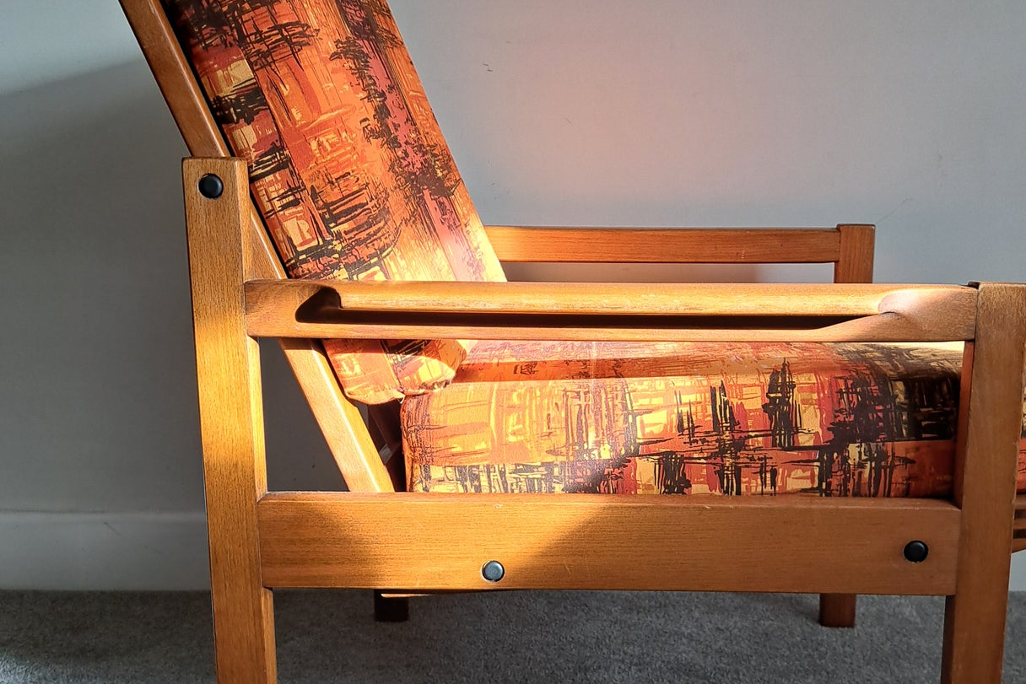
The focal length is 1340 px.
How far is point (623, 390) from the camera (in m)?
1.111
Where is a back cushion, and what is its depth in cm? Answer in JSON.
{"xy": [321, 123], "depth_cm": 110.7}
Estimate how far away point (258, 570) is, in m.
1.094
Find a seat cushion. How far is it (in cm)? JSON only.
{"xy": [704, 420], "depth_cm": 109.8}
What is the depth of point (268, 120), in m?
1.081
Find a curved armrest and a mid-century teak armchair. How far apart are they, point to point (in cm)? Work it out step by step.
Curved armrest: at (617, 309), depth ≈ 104.1 cm
Mid-century teak armchair: at (577, 505), depth ≈ 108.4 cm
Difference across the image ≈ 15.8 cm
Depth difference = 108.4 - 104.1 = 4.3 cm
Straight-line distance = √(difference across the image² + depth difference²) = √(15.8² + 4.3²) = 16.4 cm
